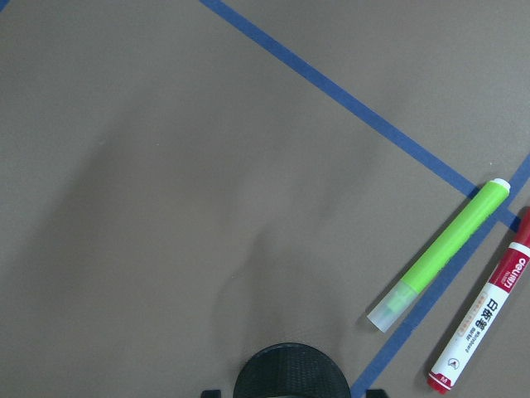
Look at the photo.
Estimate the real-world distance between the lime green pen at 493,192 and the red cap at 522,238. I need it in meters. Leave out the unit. 0.036
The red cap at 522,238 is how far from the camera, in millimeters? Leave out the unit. 260
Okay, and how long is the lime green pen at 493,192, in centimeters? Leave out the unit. 13.3
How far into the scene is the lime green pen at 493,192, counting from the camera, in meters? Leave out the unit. 0.262
